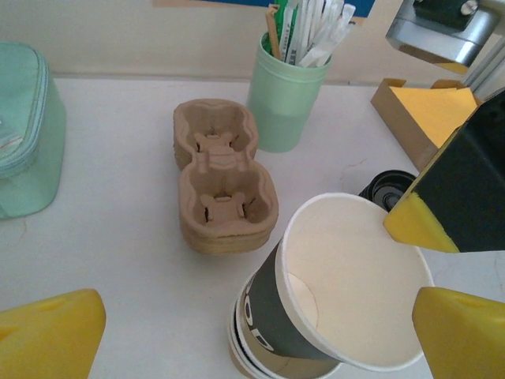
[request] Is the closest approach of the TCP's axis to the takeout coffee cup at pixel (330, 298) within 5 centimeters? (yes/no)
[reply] No
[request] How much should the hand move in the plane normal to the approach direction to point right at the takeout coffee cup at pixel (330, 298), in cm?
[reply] Right: 5.2 centimeters; down: 9.2 centimeters
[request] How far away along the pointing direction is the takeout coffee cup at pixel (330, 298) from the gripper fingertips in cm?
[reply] About 9.5 centimeters
